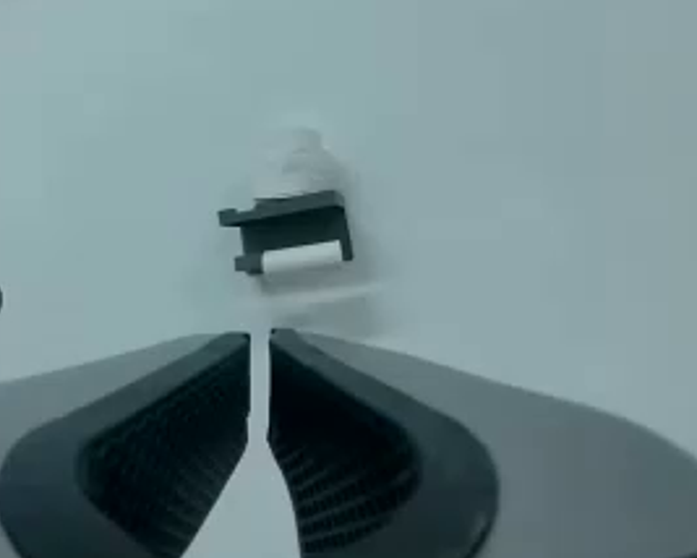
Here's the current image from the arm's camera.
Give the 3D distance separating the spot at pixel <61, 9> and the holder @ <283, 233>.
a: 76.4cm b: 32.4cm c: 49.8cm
a
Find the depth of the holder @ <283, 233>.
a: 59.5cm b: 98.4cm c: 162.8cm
a
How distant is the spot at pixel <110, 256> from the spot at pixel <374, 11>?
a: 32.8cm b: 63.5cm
b
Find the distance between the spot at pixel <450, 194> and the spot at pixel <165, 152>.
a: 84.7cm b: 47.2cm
b
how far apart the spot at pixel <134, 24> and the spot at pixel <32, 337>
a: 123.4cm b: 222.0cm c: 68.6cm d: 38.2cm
c
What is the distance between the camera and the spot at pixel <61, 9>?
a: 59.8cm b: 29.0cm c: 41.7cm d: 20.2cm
a
